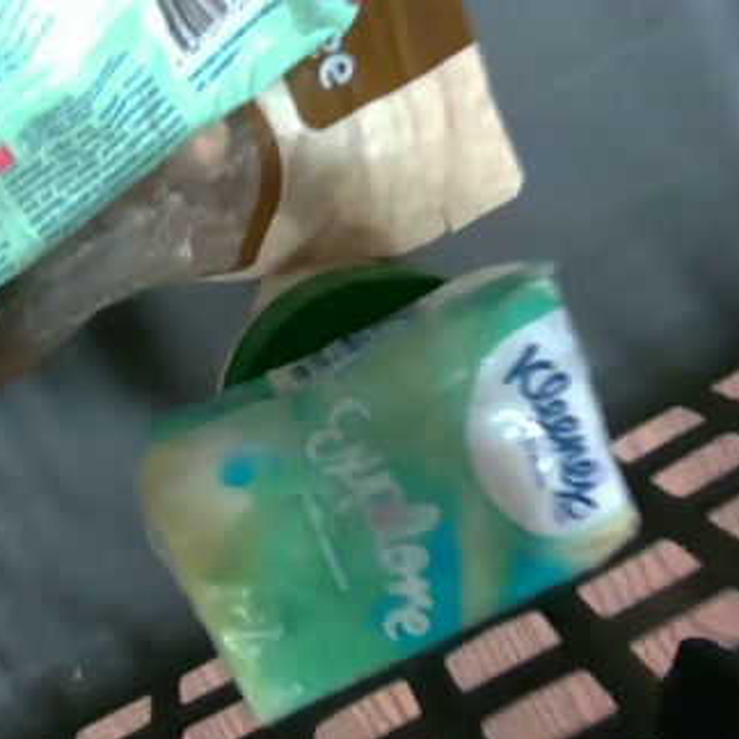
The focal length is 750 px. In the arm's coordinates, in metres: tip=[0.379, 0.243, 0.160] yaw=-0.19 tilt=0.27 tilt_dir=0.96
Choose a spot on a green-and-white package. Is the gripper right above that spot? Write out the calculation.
Green-and-white package: at (387, 490)
Going straight down, the gripper lands at: (257, 589)
Error right in the image ~ 0.021 m
Error up in the image ~ 0.016 m
Image right, in the arm's axes = (cos(yaw), sin(yaw)) = (cos(-0.19), sin(-0.19)) = (0.982, -0.189)
Image up, in the arm's axes = (-sin(yaw), cos(yaw)) = (0.189, 0.982)
Move = error right * image right + error up * image up = 0.021 * (0.982, -0.189) + 0.016 * (0.189, 0.982) = (0.024, 0.012) m
Goal = tip + move = (0.379, 0.243) + (0.024, 0.012) = (0.403, 0.255) m
Length of the move = sqrt(0.024**2 + 0.012**2) = 0.027 m
Lined up (within 0.02 m)? 0.027 >= 0.02, so no
